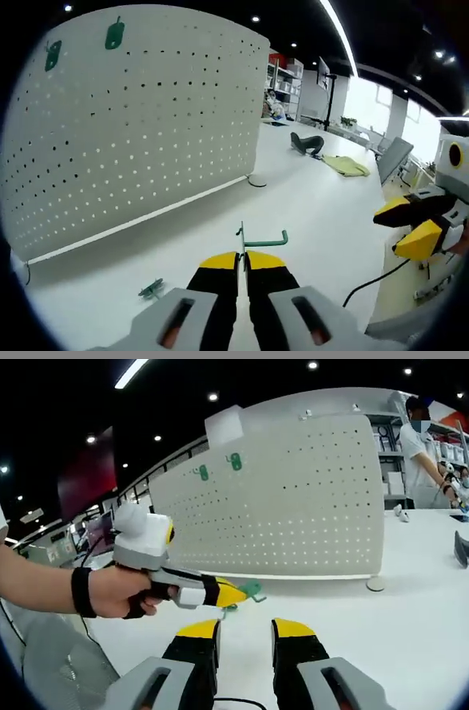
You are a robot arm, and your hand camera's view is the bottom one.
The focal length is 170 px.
The green hook at [250, 589] is at a depth of 23.6 centimetres.
Between the pegboard at [299, 504] and point [348, 625], the one that comes first in depth is point [348, 625].
A string stretched from the green hook at [250, 589] to the pegboard at [299, 504] would measure 21.7 centimetres.
Checking point [274, 409] against point [375, 585], the farther from the camera turns out to be point [274, 409].
In this photo, of point [193, 450] and point [264, 499], the one closer to the camera is point [264, 499].
From point [193, 450] to point [348, 625] it is 437.0 centimetres.
The z-distance from the camera to point [294, 505] is 35.1 centimetres.
In this image, the depth of point [355, 438] is roughly 23.1 centimetres.
